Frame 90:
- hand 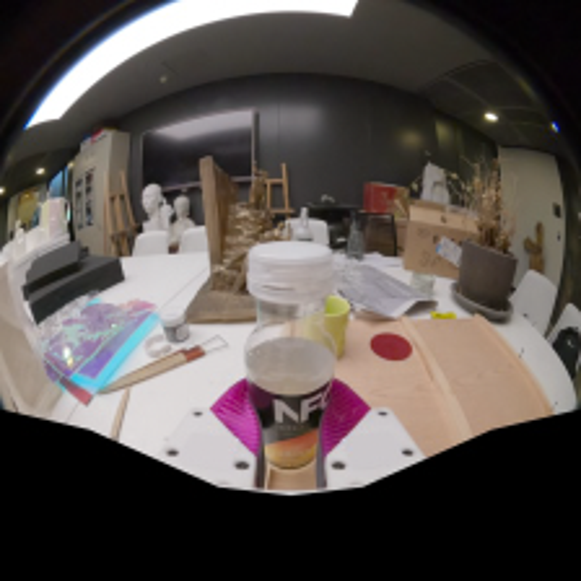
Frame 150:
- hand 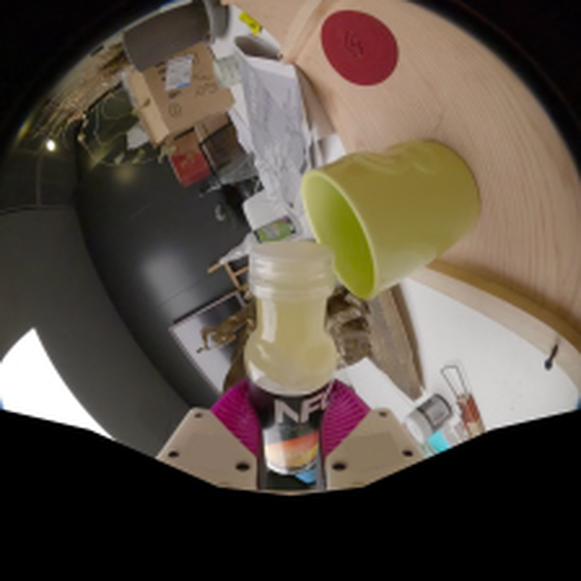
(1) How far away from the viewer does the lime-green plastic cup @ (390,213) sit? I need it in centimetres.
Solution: 8.5 centimeters.
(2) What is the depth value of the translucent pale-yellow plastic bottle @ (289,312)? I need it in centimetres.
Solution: 8.9 centimeters.
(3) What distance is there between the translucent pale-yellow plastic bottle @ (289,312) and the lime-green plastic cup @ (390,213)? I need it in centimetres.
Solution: 5.9 centimeters.
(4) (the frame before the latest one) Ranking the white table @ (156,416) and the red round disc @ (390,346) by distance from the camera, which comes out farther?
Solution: The red round disc.
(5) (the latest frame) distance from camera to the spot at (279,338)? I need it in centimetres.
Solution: 9.5 centimeters.
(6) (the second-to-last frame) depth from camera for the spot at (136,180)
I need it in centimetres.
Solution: 217.4 centimeters.
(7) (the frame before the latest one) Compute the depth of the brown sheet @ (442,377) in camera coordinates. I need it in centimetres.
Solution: 29.8 centimeters.
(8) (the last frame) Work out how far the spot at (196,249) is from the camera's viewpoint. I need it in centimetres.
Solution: 214.9 centimeters.
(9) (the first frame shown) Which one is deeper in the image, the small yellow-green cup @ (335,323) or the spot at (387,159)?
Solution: The spot at (387,159).
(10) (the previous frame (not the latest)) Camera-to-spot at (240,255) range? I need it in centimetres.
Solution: 58.9 centimeters.
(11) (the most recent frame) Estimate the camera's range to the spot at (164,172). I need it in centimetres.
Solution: 186.0 centimeters.
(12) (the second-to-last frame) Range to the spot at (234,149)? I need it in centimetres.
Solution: 205.5 centimeters.
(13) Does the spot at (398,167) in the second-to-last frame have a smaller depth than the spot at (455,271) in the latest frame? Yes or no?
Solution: No.
